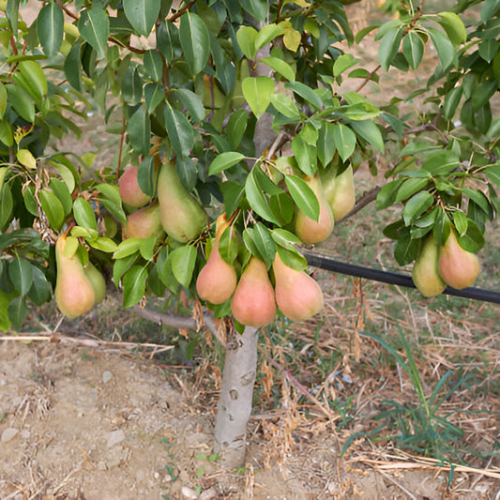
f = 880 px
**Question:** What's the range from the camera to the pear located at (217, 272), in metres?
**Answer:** 1.26 meters.

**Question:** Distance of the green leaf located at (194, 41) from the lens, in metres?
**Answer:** 1.20 meters.

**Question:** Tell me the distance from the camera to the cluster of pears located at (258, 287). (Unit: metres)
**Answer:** 1.25 meters.

